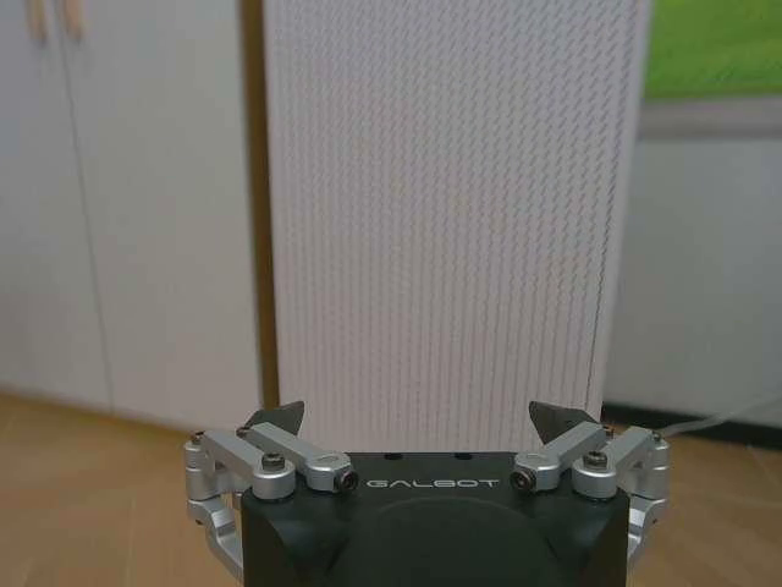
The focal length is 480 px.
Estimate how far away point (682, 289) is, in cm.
98.2
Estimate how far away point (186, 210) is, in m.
0.797
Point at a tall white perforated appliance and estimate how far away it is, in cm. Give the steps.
Position in the image: (452, 137)
Endpoints: (273, 225), (621, 225)
Size in the image = 621 - 273 = 348 px
True size ≈ 49.6 cm
Depth = focal length × true size / size in the image = 480 × 49.6 / 348 = 68.4 cm
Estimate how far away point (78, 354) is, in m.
0.954
